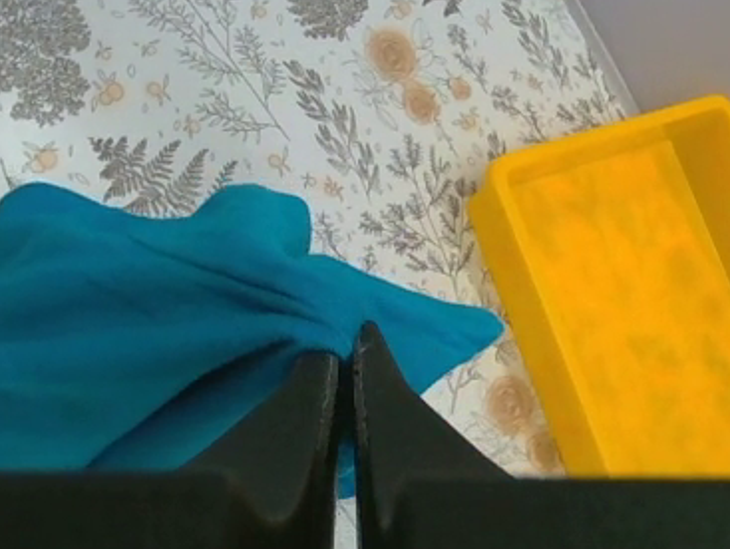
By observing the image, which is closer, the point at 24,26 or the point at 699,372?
the point at 24,26

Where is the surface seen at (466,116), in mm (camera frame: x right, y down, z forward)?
(75, -118, 578)

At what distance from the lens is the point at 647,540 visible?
33 millimetres

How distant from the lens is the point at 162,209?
1.542 ft

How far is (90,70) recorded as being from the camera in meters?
0.47

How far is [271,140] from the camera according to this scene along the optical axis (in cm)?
50.9

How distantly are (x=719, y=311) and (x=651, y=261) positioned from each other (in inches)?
2.95

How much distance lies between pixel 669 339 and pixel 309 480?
58.5 centimetres

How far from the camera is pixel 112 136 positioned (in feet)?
1.53

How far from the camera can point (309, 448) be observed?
0.286ft

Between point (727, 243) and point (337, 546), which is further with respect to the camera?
point (727, 243)

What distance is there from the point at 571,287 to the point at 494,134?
0.13 m

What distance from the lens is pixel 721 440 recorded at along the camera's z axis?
61.0cm

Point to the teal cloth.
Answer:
(118, 329)

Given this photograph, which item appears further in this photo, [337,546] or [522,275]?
[522,275]

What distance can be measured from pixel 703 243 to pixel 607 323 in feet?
0.42

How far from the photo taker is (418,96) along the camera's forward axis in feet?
1.85

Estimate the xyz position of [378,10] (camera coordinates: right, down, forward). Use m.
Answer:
(0.010, -0.193, 0.565)
